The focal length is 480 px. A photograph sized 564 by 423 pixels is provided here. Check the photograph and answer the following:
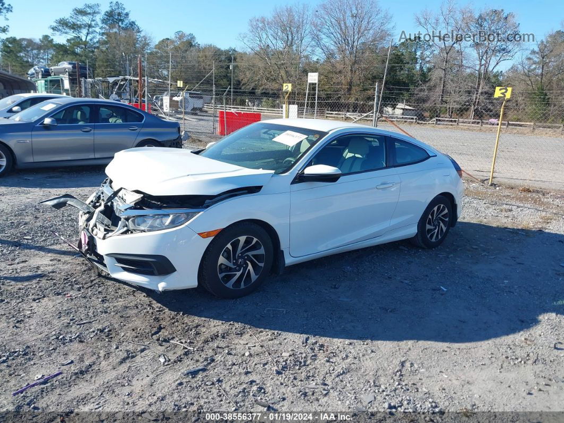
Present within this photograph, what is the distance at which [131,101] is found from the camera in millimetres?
28109

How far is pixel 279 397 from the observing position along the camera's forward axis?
10.1ft

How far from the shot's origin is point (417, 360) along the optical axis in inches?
143

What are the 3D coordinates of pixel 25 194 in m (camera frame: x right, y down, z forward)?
(-4.17, -0.28, 7.77)

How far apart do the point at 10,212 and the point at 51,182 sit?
256 centimetres

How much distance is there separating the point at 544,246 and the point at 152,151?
539cm

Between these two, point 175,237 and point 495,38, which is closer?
point 175,237

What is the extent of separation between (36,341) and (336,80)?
3060 cm

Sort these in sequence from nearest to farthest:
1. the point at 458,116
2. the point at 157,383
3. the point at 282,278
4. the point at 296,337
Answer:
the point at 157,383, the point at 296,337, the point at 282,278, the point at 458,116

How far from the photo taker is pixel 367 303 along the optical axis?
178 inches

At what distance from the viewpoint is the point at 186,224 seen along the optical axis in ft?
12.7

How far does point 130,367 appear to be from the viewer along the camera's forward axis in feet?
10.8

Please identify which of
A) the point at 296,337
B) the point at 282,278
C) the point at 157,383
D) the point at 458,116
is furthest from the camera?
the point at 458,116

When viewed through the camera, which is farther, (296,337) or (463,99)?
(463,99)

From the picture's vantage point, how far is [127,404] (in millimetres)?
2928

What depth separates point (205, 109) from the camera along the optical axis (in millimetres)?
30813

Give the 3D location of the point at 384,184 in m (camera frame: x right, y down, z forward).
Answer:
(1.15, -0.30, 5.34)

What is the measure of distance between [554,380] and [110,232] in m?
3.69

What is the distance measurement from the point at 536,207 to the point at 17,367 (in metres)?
8.88

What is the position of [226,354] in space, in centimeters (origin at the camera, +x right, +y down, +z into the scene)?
(-41, 106, 354)

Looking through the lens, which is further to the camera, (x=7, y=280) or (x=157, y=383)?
(x=7, y=280)

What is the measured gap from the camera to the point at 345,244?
5.07 m

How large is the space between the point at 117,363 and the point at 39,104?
26.7ft
